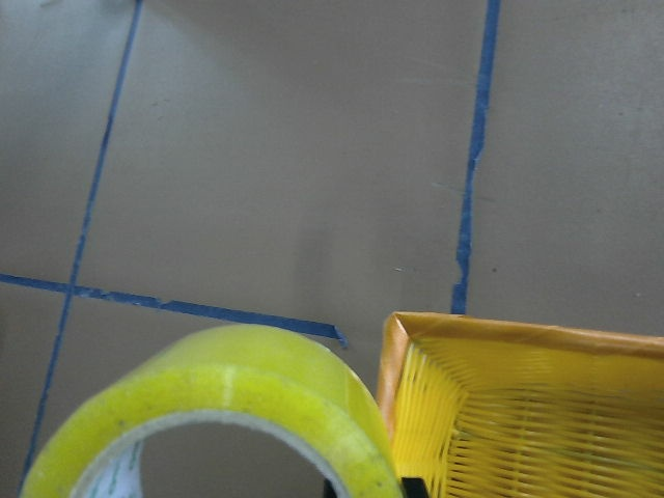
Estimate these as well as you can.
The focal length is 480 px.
- How far away does the surface at [80, 150] sit from the point where this was shot in centimetres?
= 55.2
- dist the surface at [19, 391] to the surface at [501, 341] in centimetres?
= 49.9
- Distance between the surface at [644, 458] and the surface at [260, 334] please
(Unit: centimetres)
= 24.2
- In terms of distance to the camera, which is greater: the surface at [264, 417] or the surface at [260, 334]?
= surface at [260, 334]
- How far away from the viewer does the surface at [644, 458] sit in centimetres?
= 26.1
- Measure the straight-line distance from the surface at [80, 150] to the surface at [264, 417]. (Unit: centimetres)
= 54.3
- Tell me the distance between the camera and the surface at [259, 277]. (Unit: centimetres)
= 40.9
- which one closer to camera, the surface at [19, 391] or the surface at [501, 341]?
= surface at [501, 341]
